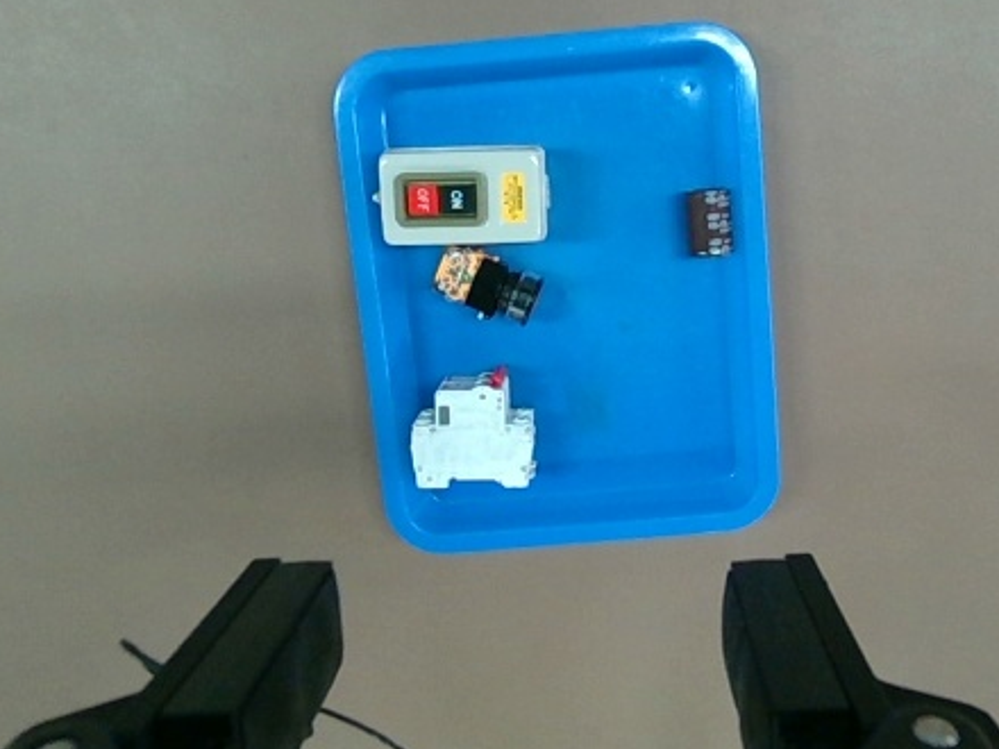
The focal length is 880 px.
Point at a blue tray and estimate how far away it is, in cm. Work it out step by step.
Location: (639, 364)
Opposite edges: (540, 38), (584, 540)
Span in pixels = √((584 - 540)² + (540 - 38)²) = 504 px
Actual span ≈ 33.2 cm
Distance from the camera = focal length · actual span / span in pixels = 880 · 33.2 / 504 = 58.0 cm
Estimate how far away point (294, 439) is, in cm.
61.2
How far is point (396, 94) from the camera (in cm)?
57.1
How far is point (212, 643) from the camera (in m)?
0.180
